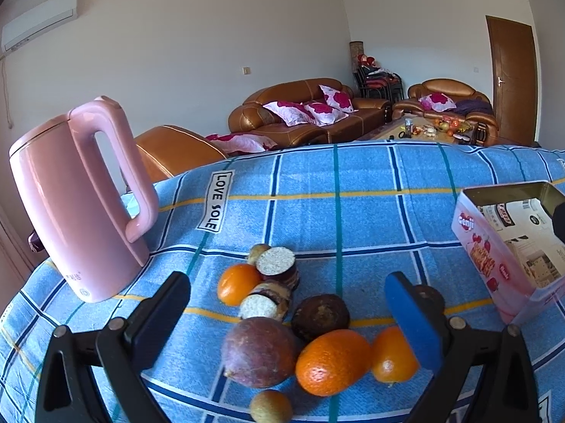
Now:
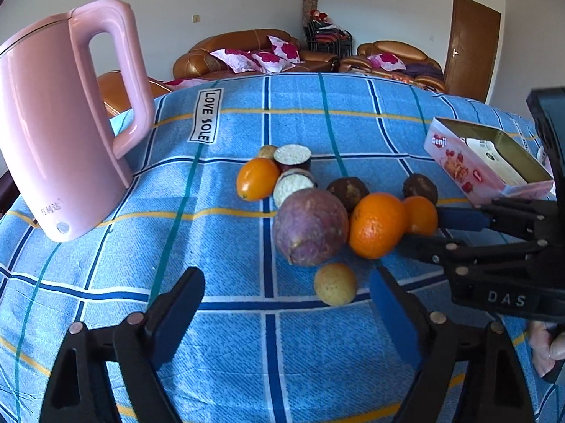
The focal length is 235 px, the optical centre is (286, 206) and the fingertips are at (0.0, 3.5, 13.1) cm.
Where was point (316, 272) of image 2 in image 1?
[256, 394]
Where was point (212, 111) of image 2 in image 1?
[221, 196]
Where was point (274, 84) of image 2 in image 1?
[285, 164]
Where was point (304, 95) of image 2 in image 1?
[315, 176]
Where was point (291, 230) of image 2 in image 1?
[226, 360]
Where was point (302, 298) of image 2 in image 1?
[244, 410]
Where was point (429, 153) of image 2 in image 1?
[456, 234]
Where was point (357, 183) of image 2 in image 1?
[332, 304]
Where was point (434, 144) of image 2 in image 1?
[461, 225]
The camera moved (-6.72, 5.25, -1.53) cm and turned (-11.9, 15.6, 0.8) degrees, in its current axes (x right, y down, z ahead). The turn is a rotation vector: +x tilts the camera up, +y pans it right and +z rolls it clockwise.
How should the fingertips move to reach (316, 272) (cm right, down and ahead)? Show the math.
Same point in image 1: (256, 394)
Lens distortion: large, but it mostly cancels out here
With the camera's turn undone = (256, 394) rotated by (11.9, -15.6, -0.8) degrees = (198, 334)
Parallax in x = 198 - 316 = -118 px
Pixels from centre = 198 - 286 = -88 px
Depth = (focal length * move right - pixels from centre * move ahead) / parallax = (235 * (-6.72) - (-88) * (-1.53)) / (-118) = (-1579.2 - 134.64) / (-118) = -1713.84 / (-118) = 14.5 cm
Right of the camera = (x - centre x) * depth / focal length = (316 - 286) * 14.5 / 235 = 1.9 cm
Down from the camera = (y - centre y) * depth / focal length = (272 - 206) * 14.5 / 235 = 4.1 cm
From the fingertips = (right, down, depth) - fingertips = (1.9, 4.1, 14.5) - (0.0, 3.5, 13.1) = (1.9, 0.6, 1.4) cm
If I closed now, would that point be between the fingertips? maybe
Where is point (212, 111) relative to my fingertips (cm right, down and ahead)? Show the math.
Same point in image 1: (221, 196)
Lens distortion: too large to triangulate
Depth: about 27.6 cm
Right of the camera: about -9.6 cm
Down from the camera: about -12.5 cm
From the fingertips = (right, down, depth) - fingertips = (-9.6, -12.5, 27.6) - (0.0, 3.5, 13.1) = (-9.6, -16.0, 14.5) cm
If I closed now, would that point be between the fingertips? no
